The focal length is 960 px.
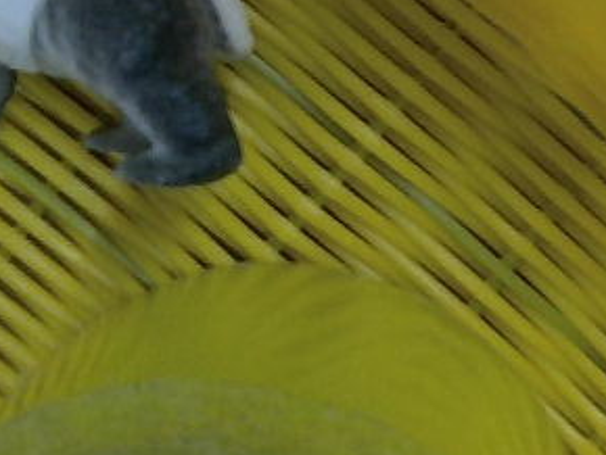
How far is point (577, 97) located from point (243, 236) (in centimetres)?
6.5

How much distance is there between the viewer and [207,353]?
141 mm

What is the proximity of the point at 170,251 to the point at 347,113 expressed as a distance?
4.2 cm

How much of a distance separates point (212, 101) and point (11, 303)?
0.07 metres

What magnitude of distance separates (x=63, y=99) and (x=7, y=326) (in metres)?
0.05

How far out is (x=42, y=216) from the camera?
18.5 centimetres

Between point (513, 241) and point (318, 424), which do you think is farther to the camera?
point (513, 241)

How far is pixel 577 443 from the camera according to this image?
176 millimetres

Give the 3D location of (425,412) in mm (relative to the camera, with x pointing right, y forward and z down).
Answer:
(17, 139, 26)

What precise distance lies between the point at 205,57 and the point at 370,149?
4.1 centimetres

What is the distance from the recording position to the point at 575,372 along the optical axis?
0.17 metres

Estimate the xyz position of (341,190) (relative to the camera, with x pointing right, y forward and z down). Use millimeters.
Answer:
(7, 173, -7)

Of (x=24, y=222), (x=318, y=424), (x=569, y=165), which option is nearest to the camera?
(x=318, y=424)

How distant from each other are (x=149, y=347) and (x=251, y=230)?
0.04m

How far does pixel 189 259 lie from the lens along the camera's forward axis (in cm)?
18.1

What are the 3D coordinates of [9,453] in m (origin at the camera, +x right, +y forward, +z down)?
(-0.039, 0.140, 0.030)

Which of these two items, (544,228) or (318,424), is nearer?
(318,424)

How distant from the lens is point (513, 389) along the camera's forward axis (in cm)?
16.7

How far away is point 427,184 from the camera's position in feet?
0.56

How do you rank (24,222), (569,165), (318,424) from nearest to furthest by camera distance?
(318,424)
(569,165)
(24,222)

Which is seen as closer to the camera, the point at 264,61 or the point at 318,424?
the point at 318,424

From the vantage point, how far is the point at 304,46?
168 mm

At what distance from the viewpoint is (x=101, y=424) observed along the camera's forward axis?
0.14 metres
